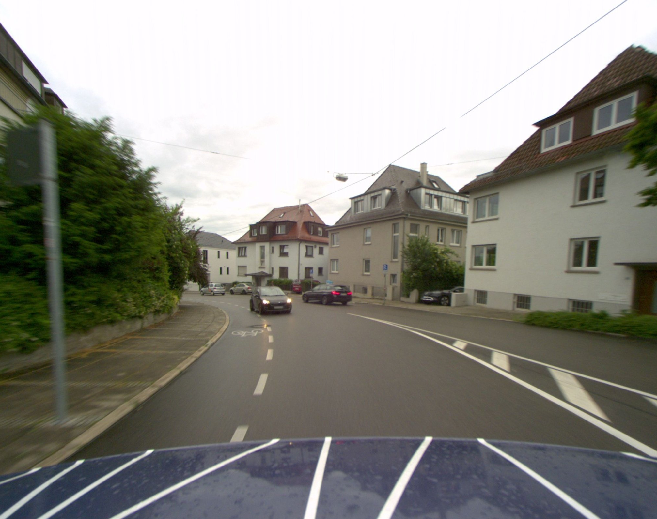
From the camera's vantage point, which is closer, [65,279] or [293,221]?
[65,279]

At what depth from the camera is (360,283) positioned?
3029 cm

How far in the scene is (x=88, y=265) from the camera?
564cm

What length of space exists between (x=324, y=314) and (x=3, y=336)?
476 inches

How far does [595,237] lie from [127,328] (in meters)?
18.2

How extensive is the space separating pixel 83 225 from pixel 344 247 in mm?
28452

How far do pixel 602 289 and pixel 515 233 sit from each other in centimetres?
498

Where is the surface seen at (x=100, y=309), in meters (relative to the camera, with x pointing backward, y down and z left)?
(-6.96, 1.19, 5.42)

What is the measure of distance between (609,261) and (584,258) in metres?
1.93

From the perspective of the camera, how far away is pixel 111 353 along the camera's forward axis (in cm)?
667

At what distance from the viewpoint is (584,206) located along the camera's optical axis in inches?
539

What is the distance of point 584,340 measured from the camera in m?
9.14

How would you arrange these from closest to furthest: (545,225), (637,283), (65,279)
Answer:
(65,279), (637,283), (545,225)

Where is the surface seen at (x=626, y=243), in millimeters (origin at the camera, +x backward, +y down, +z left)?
(-12042, -594, -11978)

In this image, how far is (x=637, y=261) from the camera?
11.7 meters

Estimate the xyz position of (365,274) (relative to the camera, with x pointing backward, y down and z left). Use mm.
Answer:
(-29818, 1532, -3674)

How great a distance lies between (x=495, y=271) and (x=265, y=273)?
32.2 meters

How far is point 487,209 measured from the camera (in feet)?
61.2

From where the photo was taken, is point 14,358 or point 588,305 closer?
point 14,358

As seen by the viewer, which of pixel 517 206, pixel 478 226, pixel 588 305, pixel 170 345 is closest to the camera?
pixel 170 345

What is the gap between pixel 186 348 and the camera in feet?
24.6

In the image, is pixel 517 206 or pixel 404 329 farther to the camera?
pixel 517 206

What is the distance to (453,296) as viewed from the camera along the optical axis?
1913 cm
